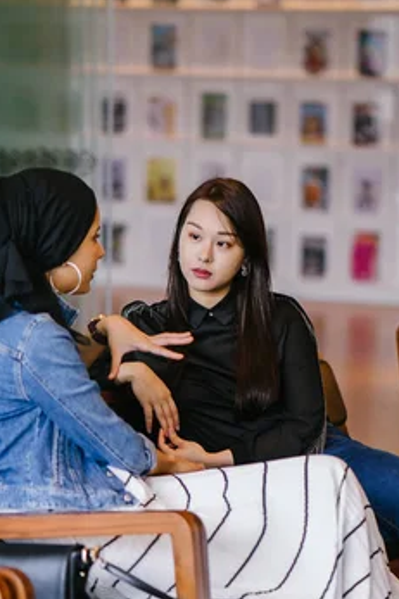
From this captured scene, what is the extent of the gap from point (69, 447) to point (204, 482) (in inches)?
10.5

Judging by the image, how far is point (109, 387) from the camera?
3595 mm

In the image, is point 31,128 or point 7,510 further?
point 31,128

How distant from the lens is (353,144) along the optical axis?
11.9 m

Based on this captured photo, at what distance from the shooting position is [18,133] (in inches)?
249

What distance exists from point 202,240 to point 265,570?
2.51ft

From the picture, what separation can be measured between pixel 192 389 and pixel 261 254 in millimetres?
321

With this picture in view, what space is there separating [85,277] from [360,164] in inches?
347

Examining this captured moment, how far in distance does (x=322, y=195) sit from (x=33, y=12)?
19.3ft

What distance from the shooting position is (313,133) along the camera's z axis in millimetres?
11979

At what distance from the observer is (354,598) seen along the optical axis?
10.1ft

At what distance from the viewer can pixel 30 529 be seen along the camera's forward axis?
9.77 feet

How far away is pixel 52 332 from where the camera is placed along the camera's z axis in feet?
10.0

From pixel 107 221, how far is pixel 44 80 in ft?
2.05

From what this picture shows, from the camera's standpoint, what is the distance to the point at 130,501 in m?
3.16

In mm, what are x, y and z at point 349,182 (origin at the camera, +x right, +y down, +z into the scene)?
(1036, -809, 11909)

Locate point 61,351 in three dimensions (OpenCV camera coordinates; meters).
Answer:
(-0.24, 0.09, 3.05)

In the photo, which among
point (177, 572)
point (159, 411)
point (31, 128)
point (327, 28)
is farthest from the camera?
point (327, 28)

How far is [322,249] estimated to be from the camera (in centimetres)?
1204

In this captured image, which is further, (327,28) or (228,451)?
(327,28)

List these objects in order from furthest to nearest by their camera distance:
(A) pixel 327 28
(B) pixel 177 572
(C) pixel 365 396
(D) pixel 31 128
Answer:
(A) pixel 327 28 → (C) pixel 365 396 → (D) pixel 31 128 → (B) pixel 177 572

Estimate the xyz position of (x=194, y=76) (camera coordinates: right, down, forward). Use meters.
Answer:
(-0.04, -1.57, 12.28)

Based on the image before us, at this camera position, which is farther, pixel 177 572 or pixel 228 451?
pixel 228 451
